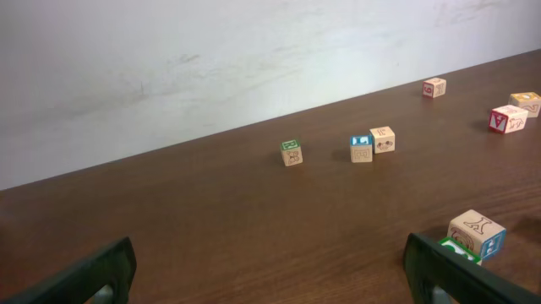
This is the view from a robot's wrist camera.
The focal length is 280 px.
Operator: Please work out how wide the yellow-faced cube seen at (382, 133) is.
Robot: 0.033 meters
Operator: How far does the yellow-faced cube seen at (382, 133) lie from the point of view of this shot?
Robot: 0.420 meters
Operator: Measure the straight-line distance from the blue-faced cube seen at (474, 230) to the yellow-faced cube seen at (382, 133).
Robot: 0.204 meters
